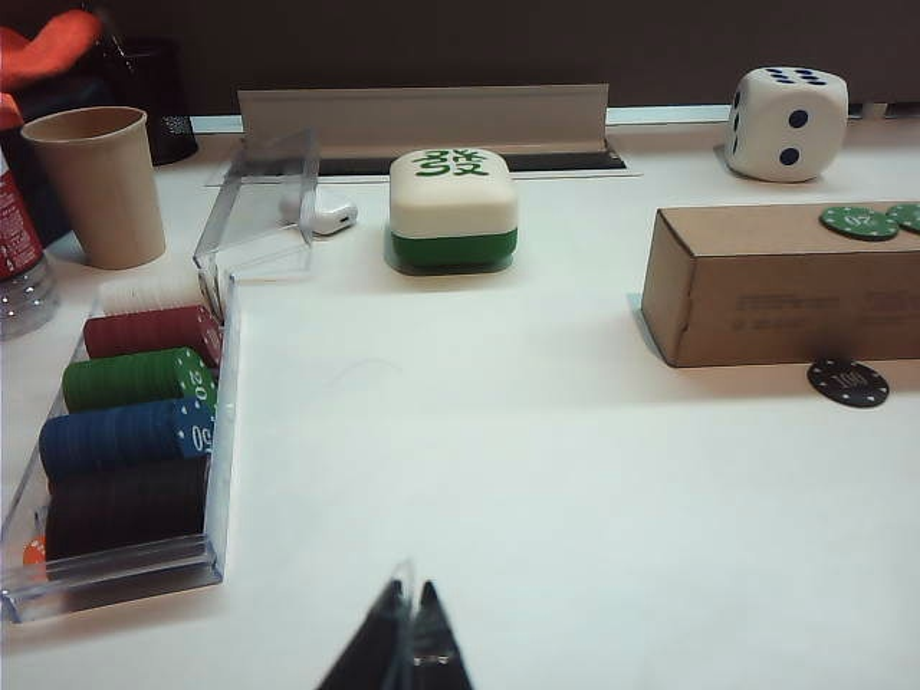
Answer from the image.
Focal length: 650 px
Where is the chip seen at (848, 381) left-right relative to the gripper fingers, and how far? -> 20.4 centimeters right
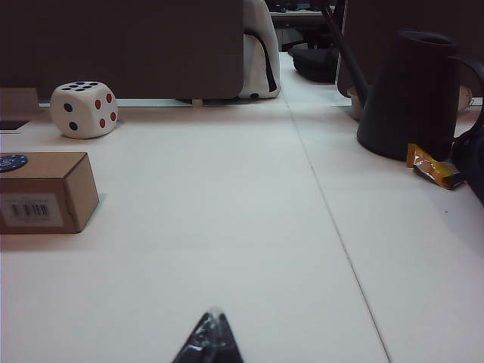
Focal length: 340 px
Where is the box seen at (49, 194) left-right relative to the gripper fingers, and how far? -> 19.3 centimeters left
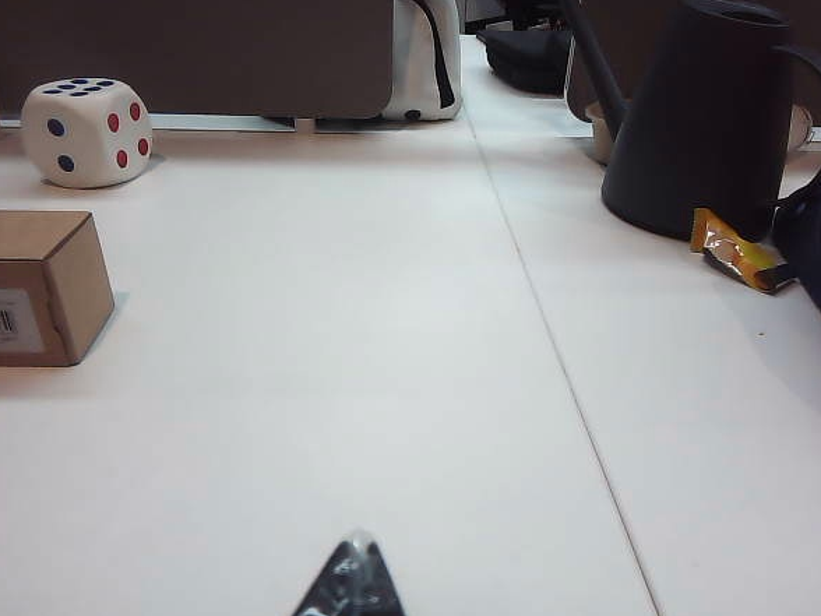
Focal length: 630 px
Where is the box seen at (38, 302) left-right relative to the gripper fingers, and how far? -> 19.6 centimeters left
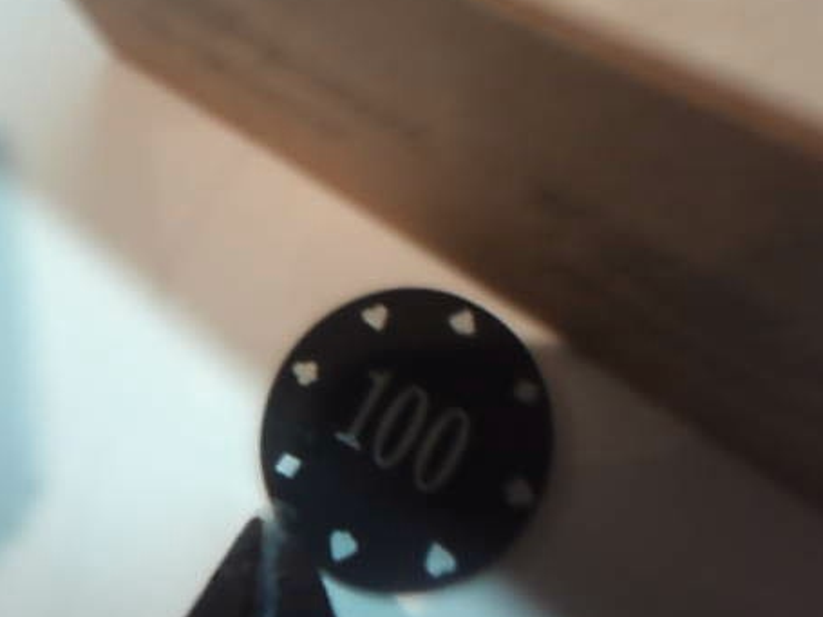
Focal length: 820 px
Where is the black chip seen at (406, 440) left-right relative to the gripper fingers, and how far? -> 1.6 centimeters right
